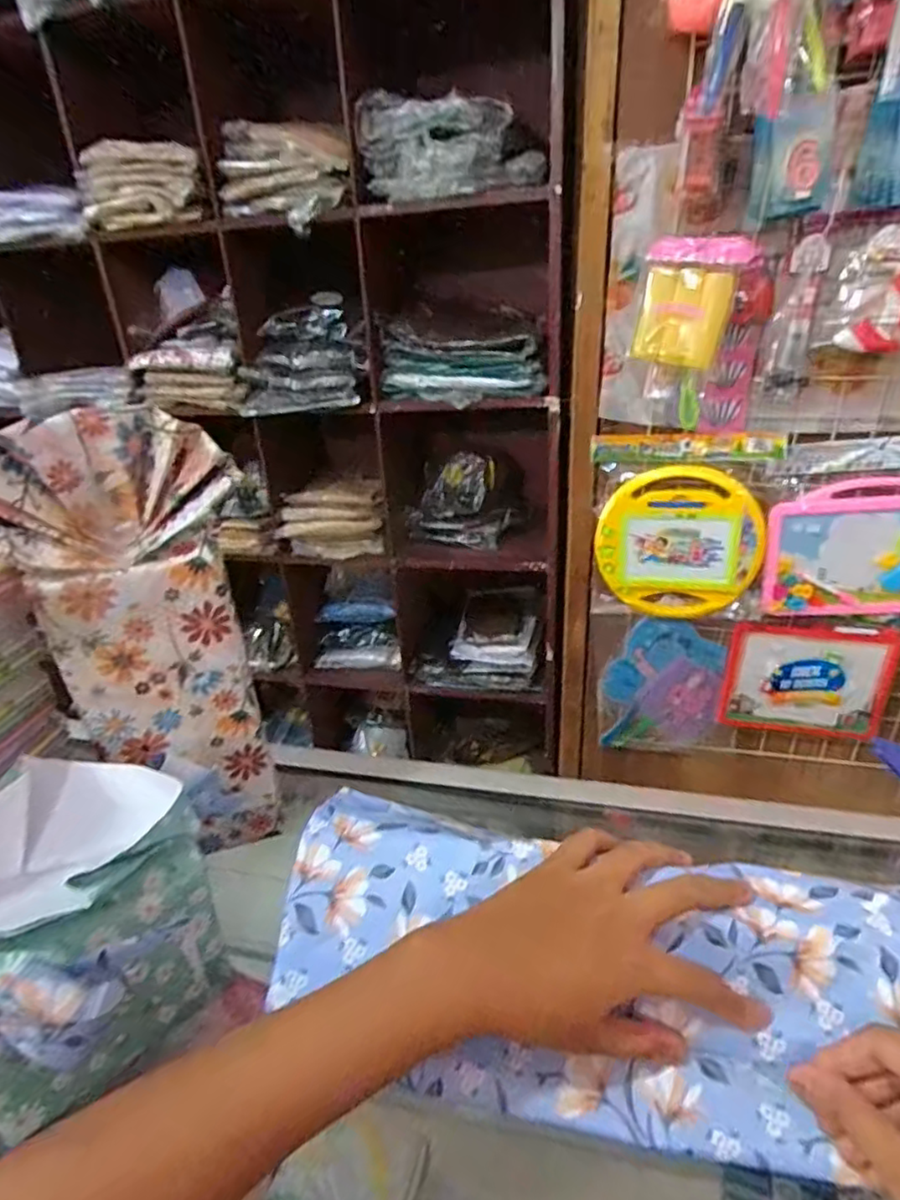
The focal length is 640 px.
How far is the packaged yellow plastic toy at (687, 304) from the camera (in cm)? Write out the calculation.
Edge pixels: (709, 236), (685, 370)
True size ≈ 20.3 cm
Size in the image = √((709 − 685)² + (370 − 236)²) = 136 px
Depth = focal length × true size / size in the image = 640 × 20.3 / 136 = 95.5 cm
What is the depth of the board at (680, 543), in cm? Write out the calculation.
Edge pixels: (593, 543), (766, 543)
True size ≈ 31.6 cm
Size in the image = 766 − 593 = 173 px
Depth = focal length × true size / size in the image = 640 × 31.6 / 173 = 116.9 cm
